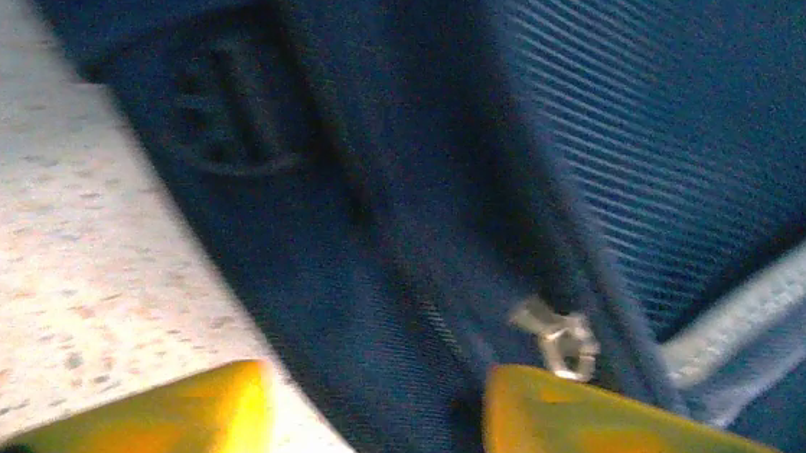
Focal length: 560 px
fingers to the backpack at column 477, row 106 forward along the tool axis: 32 millimeters.
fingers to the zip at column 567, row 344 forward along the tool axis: 14 millimeters.
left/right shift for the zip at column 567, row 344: 35 millimeters right.
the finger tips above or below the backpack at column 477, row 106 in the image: Below.
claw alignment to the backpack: 18 millimeters right; 39 millimeters up.
